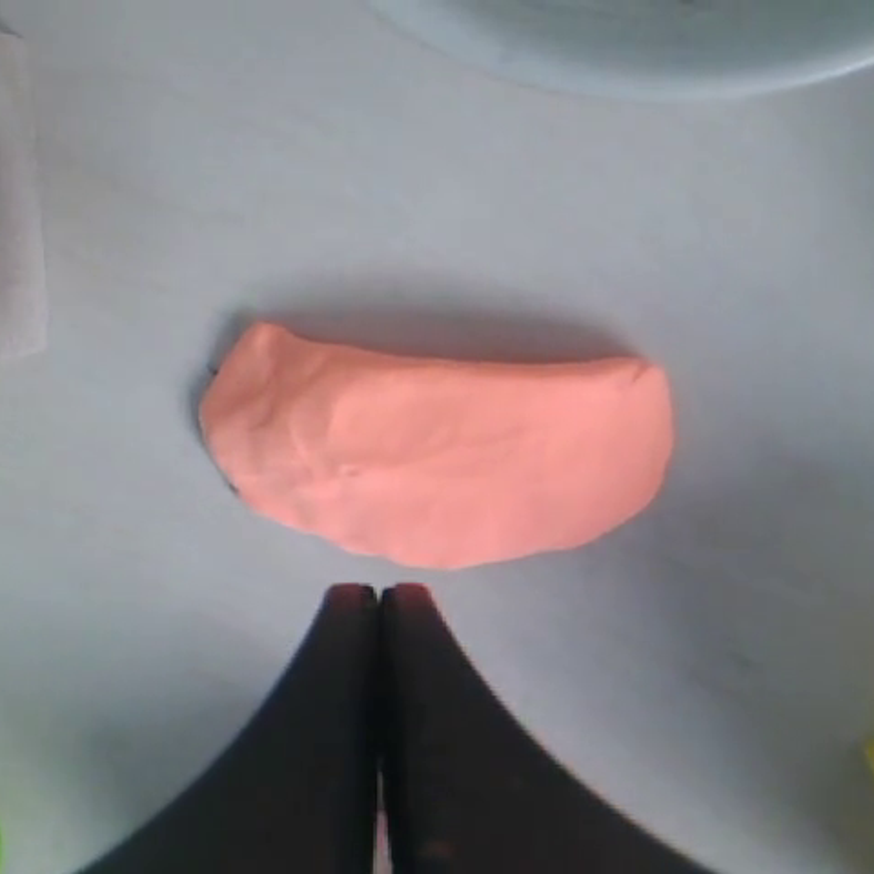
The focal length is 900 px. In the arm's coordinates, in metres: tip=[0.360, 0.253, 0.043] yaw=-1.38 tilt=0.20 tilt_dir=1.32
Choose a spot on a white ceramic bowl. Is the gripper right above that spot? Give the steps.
White ceramic bowl: at (654, 50)
Spot straight below the gripper: (425, 502)
Gap right in the image ~ 0.029 m
Gap up in the image ~ 0.078 m
Image right, in the arm's axes = (cos(yaw), sin(yaw)) = (cos(-1.38), sin(-1.38)) = (0.190, -0.982)
Image up, in the arm's axes = (-sin(yaw), cos(yaw)) = (0.982, 0.190)
Move = gap right * image right + gap up * image up = 0.029 * (0.190, -0.982) + 0.078 * (0.982, 0.190) = (0.082, -0.014) m
New position = tip + move = (0.360, 0.253) + (0.082, -0.014) = (0.442, 0.239) m
Distance to move = sqrt(0.082**2 + (-0.014)**2) = 0.083 m
Lined up (within 0.02 m)? 0.083 >= 0.02, so no
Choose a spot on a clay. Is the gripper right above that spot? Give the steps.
Clay: at (423, 463)
Spot straight below the gripper: (425, 502)
Gap right in the image ~ -0.001 m
Gap up in the image ~ 0.008 m
Image right, in the arm's axes = (cos(yaw), sin(yaw)) = (cos(-1.38), sin(-1.38)) = (0.190, -0.982)
Image up, in the arm's axes = (-sin(yaw), cos(yaw)) = (0.982, 0.190)
Move = gap right * image right + gap up * image up = -0.001 * (0.190, -0.982) + 0.008 * (0.982, 0.190) = (0.008, 0.003) m
New position = tip + move = (0.360, 0.253) + (0.008, 0.003) = (0.368, 0.256) m
Distance to move = sqrt(0.008**2 + 0.003**2) = 0.009 m
Lined up (within 0.02 m)? 0.009 < 0.02, so yes
